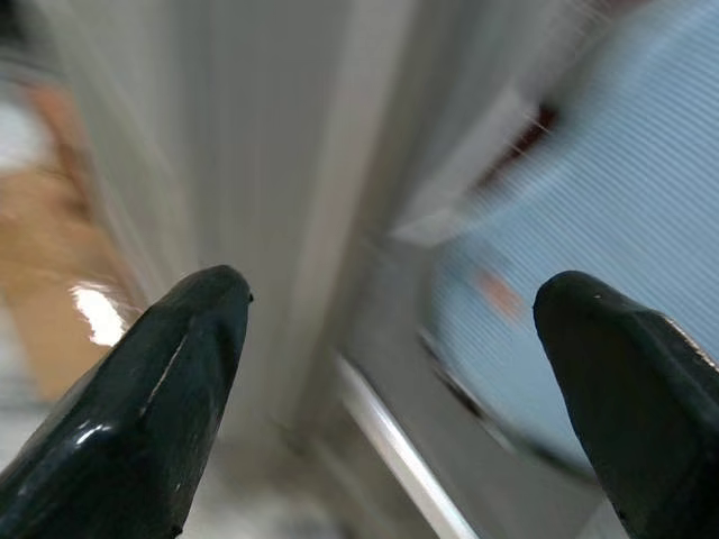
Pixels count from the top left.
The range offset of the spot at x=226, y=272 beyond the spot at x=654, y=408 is 1.2 inches.
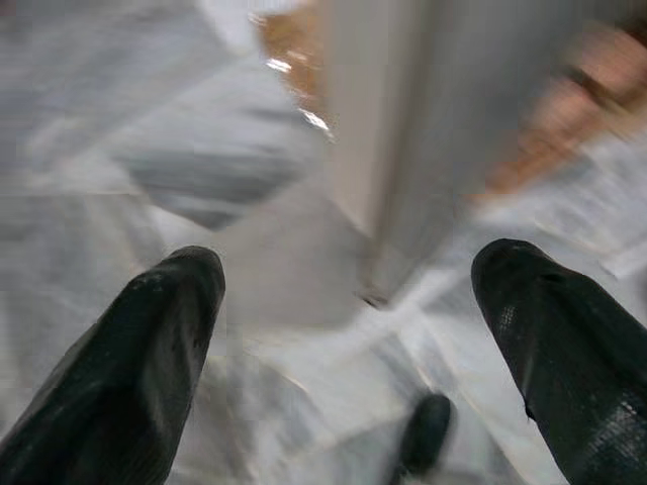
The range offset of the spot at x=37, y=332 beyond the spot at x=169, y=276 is 28.9 inches.
